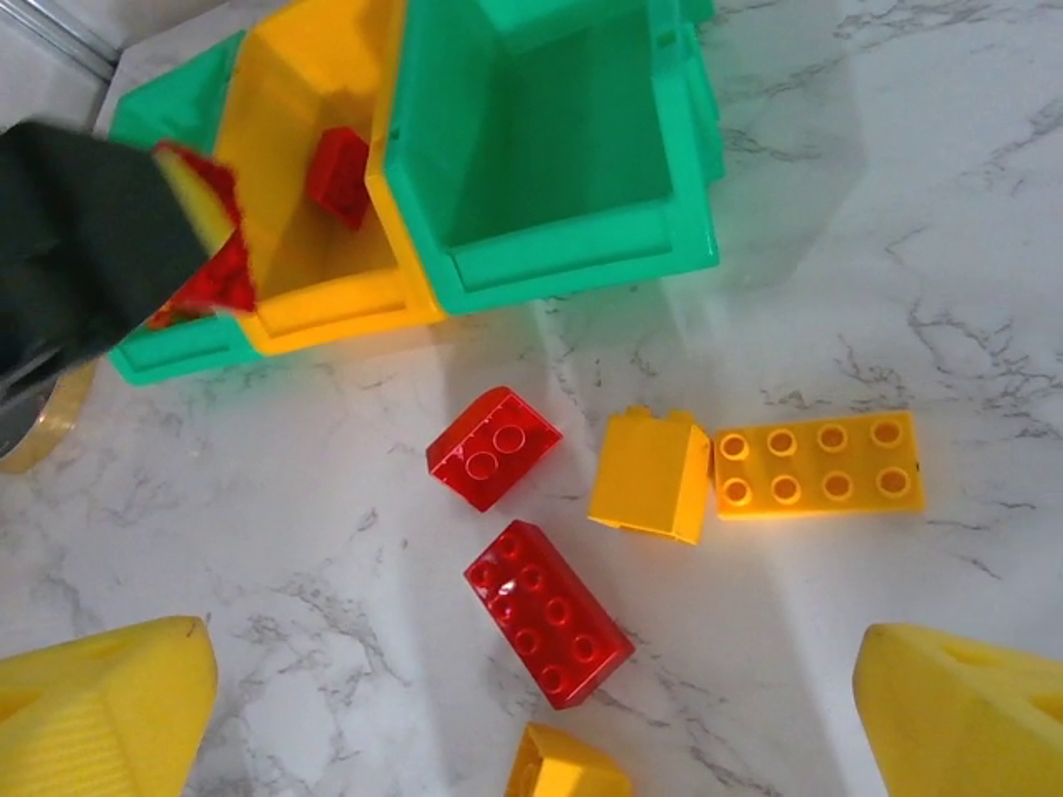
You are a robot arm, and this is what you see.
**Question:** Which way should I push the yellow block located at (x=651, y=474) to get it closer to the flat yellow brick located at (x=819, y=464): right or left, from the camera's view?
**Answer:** right

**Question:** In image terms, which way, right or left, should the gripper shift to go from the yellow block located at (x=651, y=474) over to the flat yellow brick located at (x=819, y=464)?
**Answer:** right

